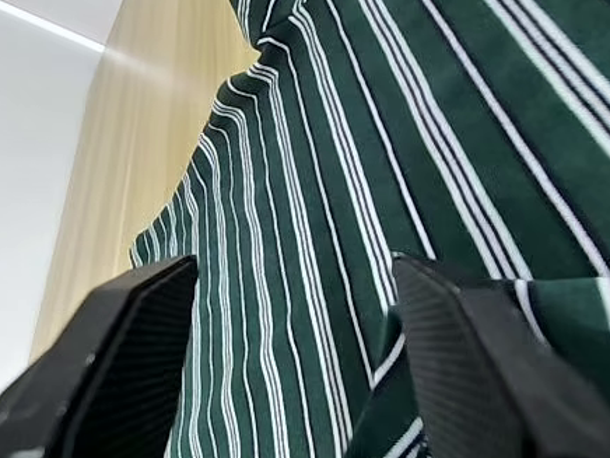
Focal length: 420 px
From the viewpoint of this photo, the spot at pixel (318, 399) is 16.3 cm away.
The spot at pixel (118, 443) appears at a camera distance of 6.3 cm.
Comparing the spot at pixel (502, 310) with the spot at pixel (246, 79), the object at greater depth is the spot at pixel (246, 79).
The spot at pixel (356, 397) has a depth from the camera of 14.8 cm.
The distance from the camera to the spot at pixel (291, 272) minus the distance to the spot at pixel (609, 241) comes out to 9.0 cm.
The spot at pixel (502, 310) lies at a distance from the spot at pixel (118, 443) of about 6.3 cm.
